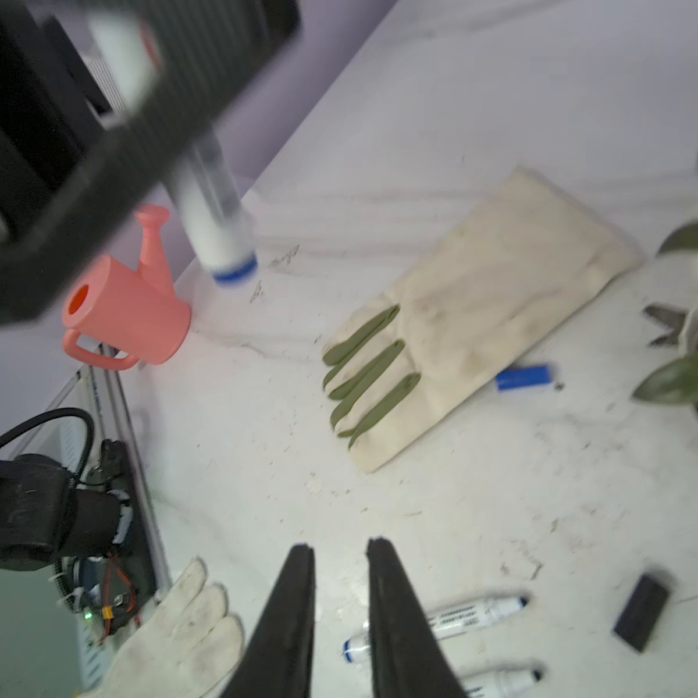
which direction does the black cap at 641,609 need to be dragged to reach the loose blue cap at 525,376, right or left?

left

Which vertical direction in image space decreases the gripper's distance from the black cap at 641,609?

down

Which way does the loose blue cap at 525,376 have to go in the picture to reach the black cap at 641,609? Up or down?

down

